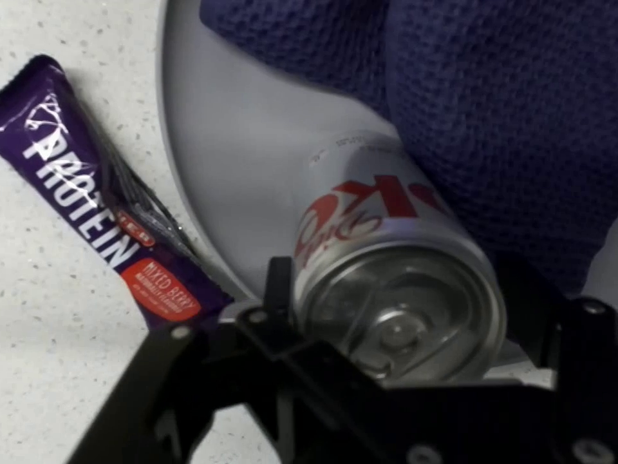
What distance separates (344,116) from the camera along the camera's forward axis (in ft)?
0.66

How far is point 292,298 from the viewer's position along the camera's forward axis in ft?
0.44

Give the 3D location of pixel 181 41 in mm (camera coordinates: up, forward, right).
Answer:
(71, 175, -48)

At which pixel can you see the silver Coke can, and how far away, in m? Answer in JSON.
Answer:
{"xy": [399, 309], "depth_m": 0.133}

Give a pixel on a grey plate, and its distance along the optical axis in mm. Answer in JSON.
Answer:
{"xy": [252, 161], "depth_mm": 204}

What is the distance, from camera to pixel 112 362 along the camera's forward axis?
25.3 centimetres

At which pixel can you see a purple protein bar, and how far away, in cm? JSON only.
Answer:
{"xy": [84, 193], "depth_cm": 18.3}

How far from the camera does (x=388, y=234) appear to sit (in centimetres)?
12.4

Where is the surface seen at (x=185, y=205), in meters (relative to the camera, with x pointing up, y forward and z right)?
(0.011, 0.198, -0.052)

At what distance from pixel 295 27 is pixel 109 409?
0.13 metres

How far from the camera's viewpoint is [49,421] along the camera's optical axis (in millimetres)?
268

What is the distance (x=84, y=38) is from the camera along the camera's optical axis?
0.19m

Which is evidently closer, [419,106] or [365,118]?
[419,106]

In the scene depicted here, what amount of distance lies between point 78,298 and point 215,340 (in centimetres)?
15.1

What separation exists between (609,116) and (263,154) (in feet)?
0.44

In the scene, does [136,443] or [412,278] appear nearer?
[136,443]

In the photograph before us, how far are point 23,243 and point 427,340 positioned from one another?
191mm

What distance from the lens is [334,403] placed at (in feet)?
0.27

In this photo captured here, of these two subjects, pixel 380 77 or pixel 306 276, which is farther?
pixel 380 77

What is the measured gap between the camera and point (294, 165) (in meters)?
0.21
